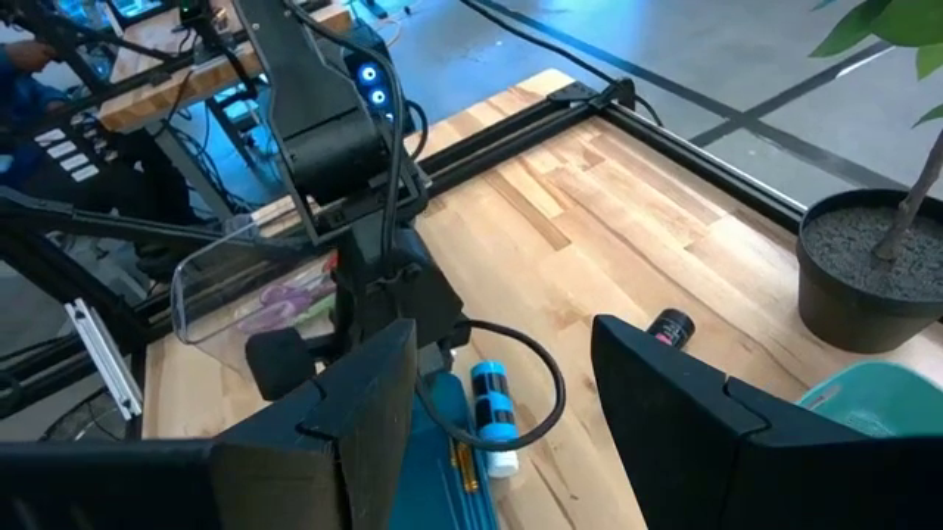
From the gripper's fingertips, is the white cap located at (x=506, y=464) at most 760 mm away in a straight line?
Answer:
yes
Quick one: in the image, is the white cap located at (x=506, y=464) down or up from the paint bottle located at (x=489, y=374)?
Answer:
down
